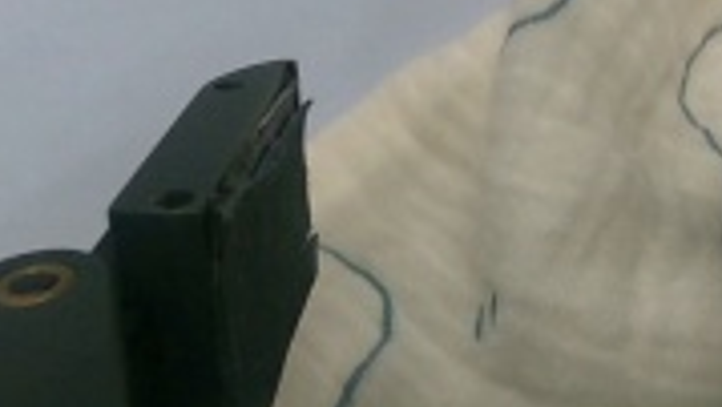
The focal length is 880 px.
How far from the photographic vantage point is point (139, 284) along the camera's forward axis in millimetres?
81

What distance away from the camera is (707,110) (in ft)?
0.381

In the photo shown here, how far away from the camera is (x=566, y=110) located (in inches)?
4.41

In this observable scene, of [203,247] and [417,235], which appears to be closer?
[203,247]

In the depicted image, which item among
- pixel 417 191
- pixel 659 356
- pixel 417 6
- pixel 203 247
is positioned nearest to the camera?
pixel 203 247

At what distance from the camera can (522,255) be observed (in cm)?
10.6

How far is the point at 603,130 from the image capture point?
112 mm

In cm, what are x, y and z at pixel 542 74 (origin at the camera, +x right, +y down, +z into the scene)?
(2.4, -1.7, 11.4)

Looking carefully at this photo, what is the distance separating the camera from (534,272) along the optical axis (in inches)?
4.13

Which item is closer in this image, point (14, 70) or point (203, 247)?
point (203, 247)

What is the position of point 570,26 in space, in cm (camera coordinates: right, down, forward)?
(2.8, -2.4, 11.5)

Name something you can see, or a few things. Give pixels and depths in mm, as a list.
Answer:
- cloth (558, 336): 102 mm

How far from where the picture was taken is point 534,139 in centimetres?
11.1

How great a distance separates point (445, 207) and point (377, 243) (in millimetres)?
11

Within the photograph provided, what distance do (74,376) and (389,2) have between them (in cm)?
9.6

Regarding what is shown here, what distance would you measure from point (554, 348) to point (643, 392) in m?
0.011

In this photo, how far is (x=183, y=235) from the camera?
0.079 metres

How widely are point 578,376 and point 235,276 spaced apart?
0.142 feet
